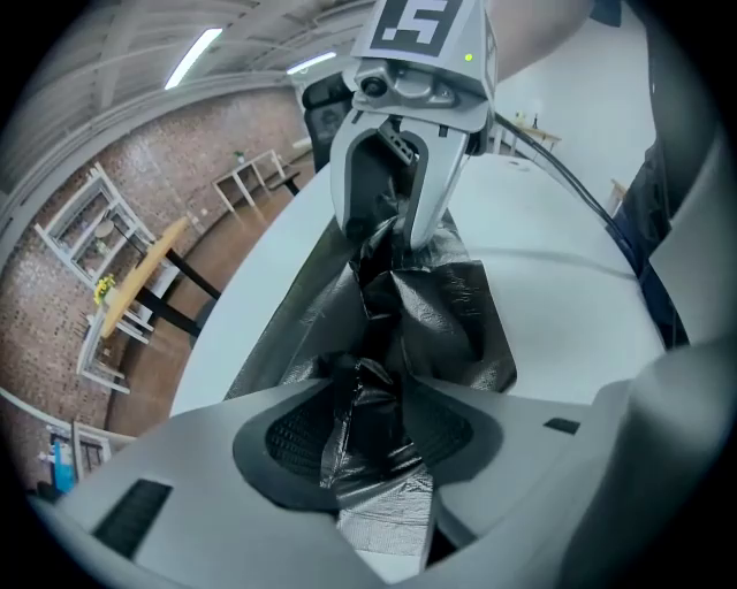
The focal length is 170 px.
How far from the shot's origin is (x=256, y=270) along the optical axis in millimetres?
220

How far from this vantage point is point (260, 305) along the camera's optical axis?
0.599 ft

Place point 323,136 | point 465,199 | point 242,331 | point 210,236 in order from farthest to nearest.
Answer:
1. point 210,236
2. point 323,136
3. point 465,199
4. point 242,331

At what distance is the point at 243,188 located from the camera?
2.373 m

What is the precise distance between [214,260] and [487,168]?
105.88 inches

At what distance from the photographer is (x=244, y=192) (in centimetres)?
243.7

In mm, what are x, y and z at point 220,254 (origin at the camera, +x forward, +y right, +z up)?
(1869, -1886, 464)

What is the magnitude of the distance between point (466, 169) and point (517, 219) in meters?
0.190

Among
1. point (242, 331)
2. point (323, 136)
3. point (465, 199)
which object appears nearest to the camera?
point (242, 331)

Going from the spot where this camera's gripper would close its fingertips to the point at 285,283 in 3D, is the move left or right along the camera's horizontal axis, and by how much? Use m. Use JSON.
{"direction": "left", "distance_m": 0.101}

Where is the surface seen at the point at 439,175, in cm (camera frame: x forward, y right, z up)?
(10.0, 5.1, 7.8)

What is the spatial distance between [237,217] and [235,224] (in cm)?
28.0

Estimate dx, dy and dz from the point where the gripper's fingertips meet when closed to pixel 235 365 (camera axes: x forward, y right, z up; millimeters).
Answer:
(35, -140, -23)

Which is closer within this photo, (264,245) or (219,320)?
(219,320)

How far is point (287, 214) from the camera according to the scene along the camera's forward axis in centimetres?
29.7

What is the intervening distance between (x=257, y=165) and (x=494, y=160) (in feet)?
15.897

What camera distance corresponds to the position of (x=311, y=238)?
0.234m

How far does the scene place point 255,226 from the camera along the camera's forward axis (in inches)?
82.52

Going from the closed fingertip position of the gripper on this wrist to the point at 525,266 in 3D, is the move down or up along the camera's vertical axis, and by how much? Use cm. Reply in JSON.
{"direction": "up", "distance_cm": 7.9}

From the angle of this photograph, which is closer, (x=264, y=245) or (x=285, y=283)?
(x=285, y=283)

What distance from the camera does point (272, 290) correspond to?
0.192 metres

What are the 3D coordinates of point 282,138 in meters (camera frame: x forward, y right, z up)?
(3.576, -2.238, 4.157)

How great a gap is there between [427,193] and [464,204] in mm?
168

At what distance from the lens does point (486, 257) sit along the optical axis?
164 millimetres

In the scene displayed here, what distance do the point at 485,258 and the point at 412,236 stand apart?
0.103m

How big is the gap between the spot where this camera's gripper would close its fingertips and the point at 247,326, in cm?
15.2

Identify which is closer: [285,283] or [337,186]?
[337,186]
